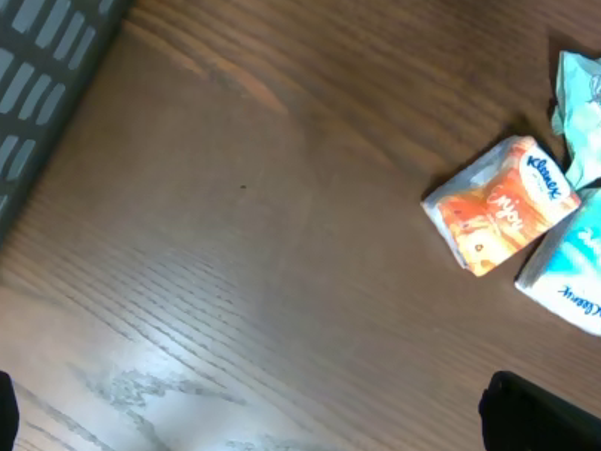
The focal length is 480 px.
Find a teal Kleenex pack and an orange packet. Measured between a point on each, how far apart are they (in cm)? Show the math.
Teal Kleenex pack: pixel (594, 260), depth ≈ 27.2 cm
Orange packet: pixel (509, 198), depth ≈ 27.1 cm
Offset across the image ≈ 6.1 cm
Depth offset = 27.2 - 27.1 = 0.1 cm
Distance = √(offset across the image² + depth offset²) = √(6.1² + 0.1²) = 6.1 cm
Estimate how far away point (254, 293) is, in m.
0.316
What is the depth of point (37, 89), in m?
0.247
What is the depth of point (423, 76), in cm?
30.6
